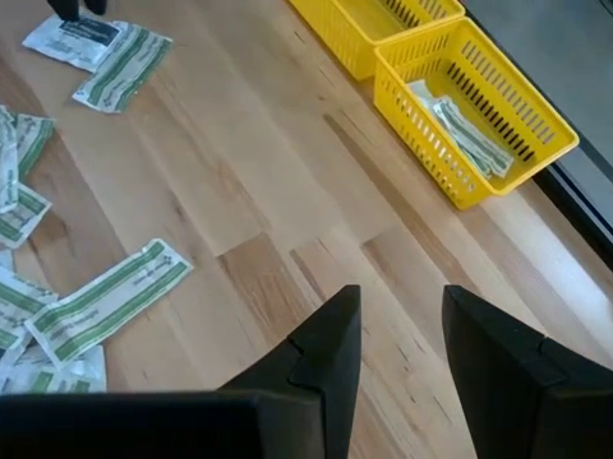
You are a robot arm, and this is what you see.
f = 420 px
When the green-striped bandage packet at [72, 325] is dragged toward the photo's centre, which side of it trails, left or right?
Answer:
left
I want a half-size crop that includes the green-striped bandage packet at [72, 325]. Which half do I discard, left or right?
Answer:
right
